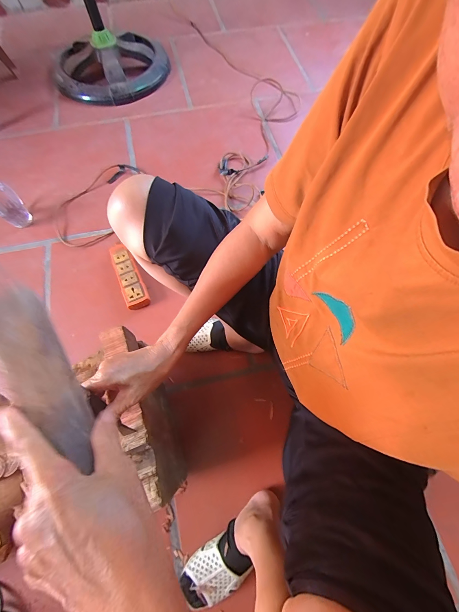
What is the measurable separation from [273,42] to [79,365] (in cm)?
157.0

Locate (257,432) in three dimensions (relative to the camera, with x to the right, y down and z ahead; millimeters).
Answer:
(65, 295, 603)

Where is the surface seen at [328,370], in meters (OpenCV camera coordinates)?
(0.118, 0.077, 0.309)

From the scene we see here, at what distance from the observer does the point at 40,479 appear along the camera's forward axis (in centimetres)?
16.9

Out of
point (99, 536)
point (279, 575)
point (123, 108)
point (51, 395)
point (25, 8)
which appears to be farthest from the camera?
point (25, 8)

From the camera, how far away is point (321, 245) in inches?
10.79

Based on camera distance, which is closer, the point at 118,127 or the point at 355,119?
the point at 355,119

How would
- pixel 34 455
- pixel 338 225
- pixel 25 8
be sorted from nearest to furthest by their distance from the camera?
pixel 34 455, pixel 338 225, pixel 25 8

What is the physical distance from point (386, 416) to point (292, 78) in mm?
1406

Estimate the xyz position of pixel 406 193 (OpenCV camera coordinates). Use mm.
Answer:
(128, -81, 187)

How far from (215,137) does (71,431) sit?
102.9cm

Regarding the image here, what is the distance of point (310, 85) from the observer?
1117 mm

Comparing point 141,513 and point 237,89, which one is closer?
point 141,513

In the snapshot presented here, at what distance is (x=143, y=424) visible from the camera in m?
0.407

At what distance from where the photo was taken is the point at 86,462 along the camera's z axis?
0.203m

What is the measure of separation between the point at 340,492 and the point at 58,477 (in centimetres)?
26.1

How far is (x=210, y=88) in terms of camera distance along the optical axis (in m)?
1.066

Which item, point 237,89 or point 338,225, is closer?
point 338,225

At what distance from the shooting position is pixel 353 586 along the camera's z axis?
0.656ft

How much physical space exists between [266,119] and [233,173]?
0.312 m

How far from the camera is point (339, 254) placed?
10.06 inches

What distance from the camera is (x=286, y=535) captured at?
27.3 cm

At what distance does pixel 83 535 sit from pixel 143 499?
36mm
